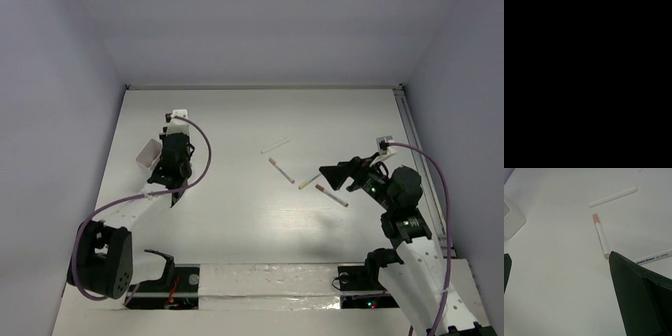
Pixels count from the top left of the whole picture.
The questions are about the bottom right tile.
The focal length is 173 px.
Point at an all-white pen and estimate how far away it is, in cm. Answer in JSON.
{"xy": [613, 197], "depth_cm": 41.7}
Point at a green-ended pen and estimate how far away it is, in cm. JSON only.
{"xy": [656, 256], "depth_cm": 30.5}
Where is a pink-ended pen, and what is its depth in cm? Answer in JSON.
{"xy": [600, 237], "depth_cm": 38.4}
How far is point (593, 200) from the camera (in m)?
0.457
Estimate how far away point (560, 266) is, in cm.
41.6
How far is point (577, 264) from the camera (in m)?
0.392
